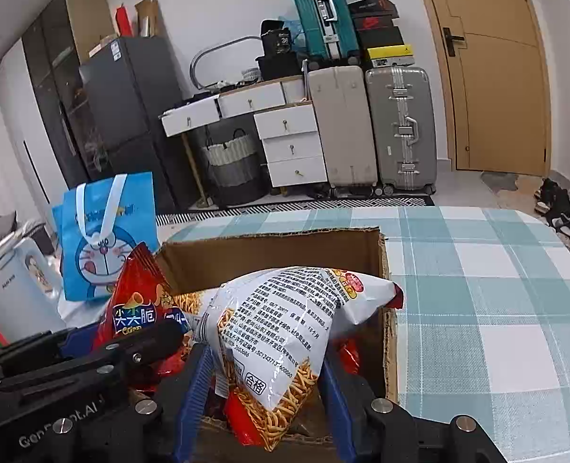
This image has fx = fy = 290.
**How far away from the viewer does the spot at (366, 200) sit, in metres?**
Roughly 1.677 m.

**Is the gap between the camera and the spot at (112, 310) smaller than 0.08 m?**
Nope

**What's the camera's distance to the spot at (445, 305), in metres?**
Close to 0.259 m.

**Please determine how far apart the spot at (112, 310) and the spot at (366, 200) are. (in metres)**
The distance is about 1.659 m.

**depth from camera for the spot at (263, 120)
(in metres)**
It's about 1.657 m away.

**Depth of the spot at (185, 168) from the viewer, in metres?**
That's 2.118 m.

